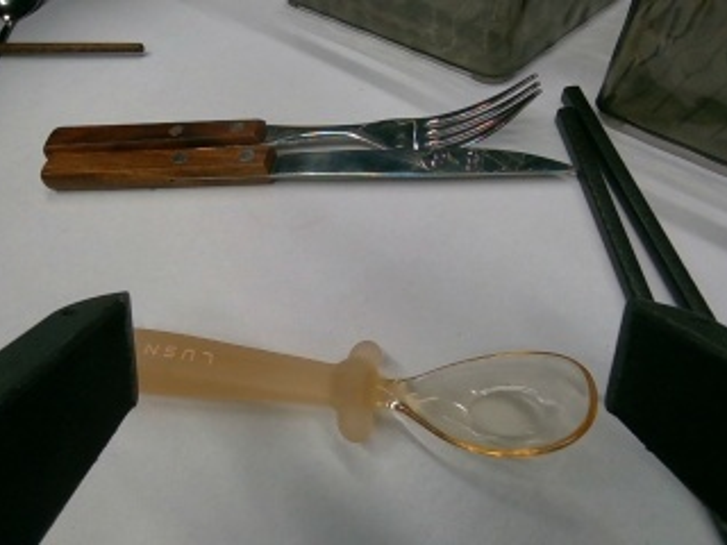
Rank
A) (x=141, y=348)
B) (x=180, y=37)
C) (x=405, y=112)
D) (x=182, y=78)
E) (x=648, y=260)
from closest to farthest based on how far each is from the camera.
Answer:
1. (x=141, y=348)
2. (x=648, y=260)
3. (x=405, y=112)
4. (x=182, y=78)
5. (x=180, y=37)

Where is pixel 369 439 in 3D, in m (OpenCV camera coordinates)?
(0.001, 0.043, 0.127)

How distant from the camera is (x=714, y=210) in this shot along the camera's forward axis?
6.48 inches

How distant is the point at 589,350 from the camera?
0.451ft

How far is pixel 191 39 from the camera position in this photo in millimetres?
265

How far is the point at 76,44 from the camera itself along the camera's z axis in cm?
26.7

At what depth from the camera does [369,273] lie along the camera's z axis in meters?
0.158

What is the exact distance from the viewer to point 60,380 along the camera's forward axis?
0.216 feet

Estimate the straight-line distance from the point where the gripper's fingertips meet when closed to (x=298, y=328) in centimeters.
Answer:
4.1

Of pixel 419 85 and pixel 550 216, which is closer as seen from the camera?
pixel 550 216

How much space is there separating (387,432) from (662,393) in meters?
0.066

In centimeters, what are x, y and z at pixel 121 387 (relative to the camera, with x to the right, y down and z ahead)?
(-4.3, 2.0, 8.3)

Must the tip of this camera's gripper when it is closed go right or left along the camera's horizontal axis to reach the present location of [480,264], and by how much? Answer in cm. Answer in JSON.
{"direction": "right", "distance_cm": 3.7}

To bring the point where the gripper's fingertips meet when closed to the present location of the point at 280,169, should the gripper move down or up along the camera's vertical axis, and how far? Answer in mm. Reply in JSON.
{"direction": "up", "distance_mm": 48}

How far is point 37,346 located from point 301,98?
178 millimetres

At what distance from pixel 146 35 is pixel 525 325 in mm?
263

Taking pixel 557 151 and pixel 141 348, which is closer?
pixel 141 348

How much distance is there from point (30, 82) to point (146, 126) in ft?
0.376

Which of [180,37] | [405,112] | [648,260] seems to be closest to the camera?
[648,260]

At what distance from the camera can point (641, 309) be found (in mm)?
82

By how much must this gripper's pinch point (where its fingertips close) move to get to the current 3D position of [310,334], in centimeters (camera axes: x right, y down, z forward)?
(-1.5, 1.0, 3.4)

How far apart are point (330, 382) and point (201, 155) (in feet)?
0.358

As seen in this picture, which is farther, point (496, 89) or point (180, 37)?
point (180, 37)

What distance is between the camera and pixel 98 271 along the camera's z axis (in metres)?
0.167

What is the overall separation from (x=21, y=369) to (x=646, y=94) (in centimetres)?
19.6

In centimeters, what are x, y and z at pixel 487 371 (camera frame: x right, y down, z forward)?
(3.3, 2.6, 13.4)

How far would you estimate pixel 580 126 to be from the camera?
7.42 inches
